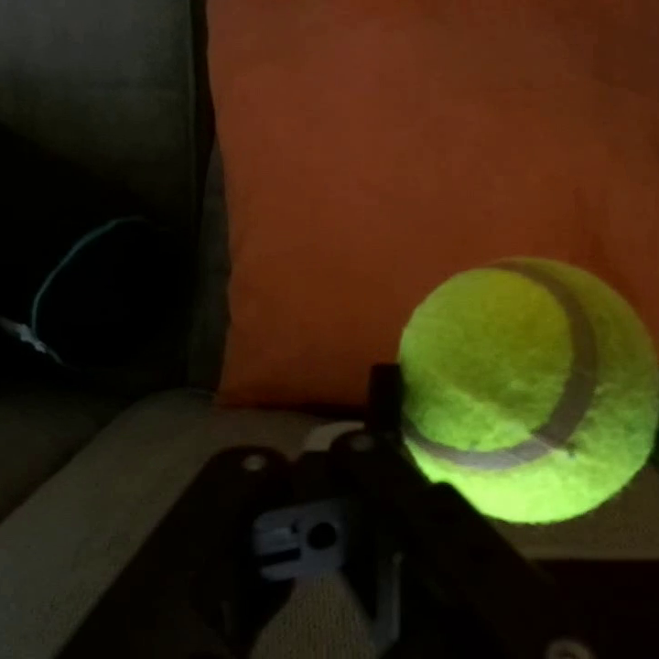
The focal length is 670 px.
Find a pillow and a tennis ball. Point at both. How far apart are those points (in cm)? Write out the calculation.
Pillow: at (467, 184), depth ≈ 42.1 cm
Tennis ball: at (522, 366), depth ≈ 14.6 cm
Gap in the image plane ≈ 10.1 cm
Depth gap = 42.1 - 14.6 = 27.5 cm
Distance = sqrt(gap in the image plane^2 + depth gap^2) = sqrt(10.1^2 + 27.5^2) = 29.3 cm
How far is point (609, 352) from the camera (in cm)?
14.7
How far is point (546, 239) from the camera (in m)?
0.406
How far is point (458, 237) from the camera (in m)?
0.426
